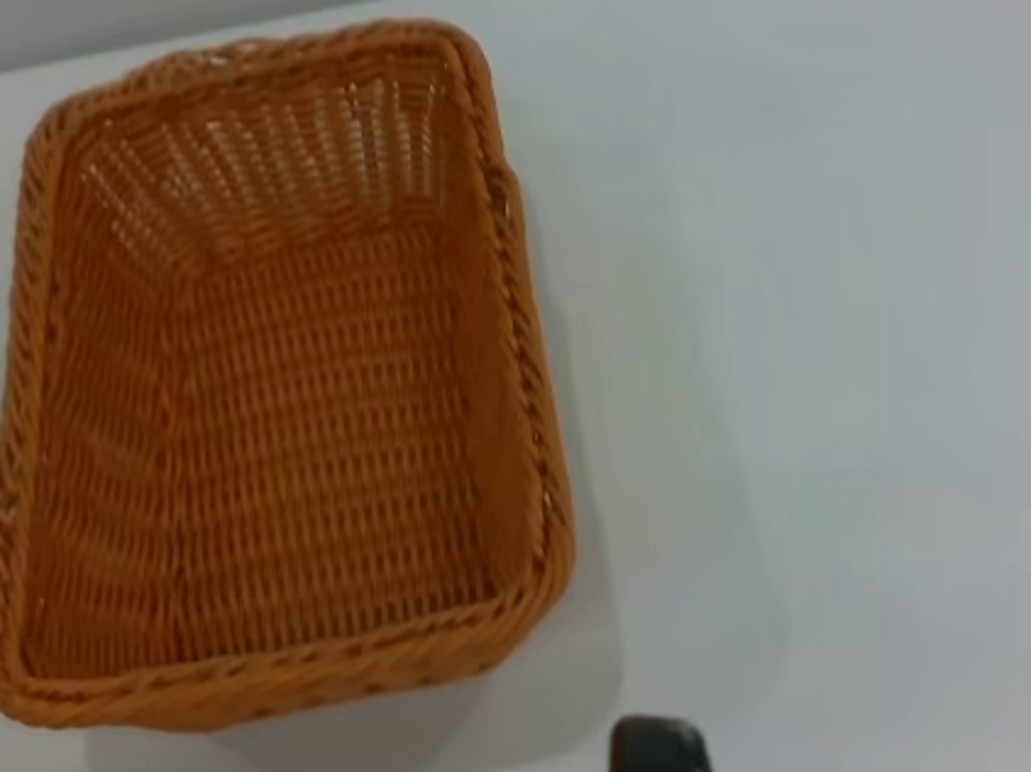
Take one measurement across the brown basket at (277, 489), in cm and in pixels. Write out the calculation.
Actual span ≈ 20.3 cm
Edge pixels: (2, 422), (539, 333)
Apparent span = sqrt((539 - 2)^2 + (422 - 333)^2) = 544 px
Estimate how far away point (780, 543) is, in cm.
55.9
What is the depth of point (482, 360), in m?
0.598
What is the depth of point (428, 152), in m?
0.683
